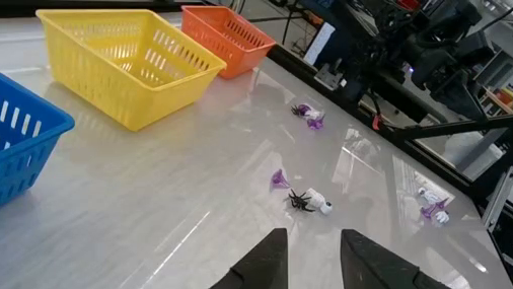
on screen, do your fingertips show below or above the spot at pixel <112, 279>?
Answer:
above
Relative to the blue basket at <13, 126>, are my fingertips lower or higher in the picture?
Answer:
lower
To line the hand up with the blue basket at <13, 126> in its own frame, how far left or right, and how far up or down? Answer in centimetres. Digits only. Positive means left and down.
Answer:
17.8, -2.2
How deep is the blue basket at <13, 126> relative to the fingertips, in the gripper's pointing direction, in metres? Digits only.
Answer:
0.103
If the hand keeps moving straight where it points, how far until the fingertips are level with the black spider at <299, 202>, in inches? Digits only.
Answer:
9.3
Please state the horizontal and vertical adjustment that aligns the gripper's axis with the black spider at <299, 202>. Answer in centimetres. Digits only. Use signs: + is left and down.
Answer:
-0.4, 8.5
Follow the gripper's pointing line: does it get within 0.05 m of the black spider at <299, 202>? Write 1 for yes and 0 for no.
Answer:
0
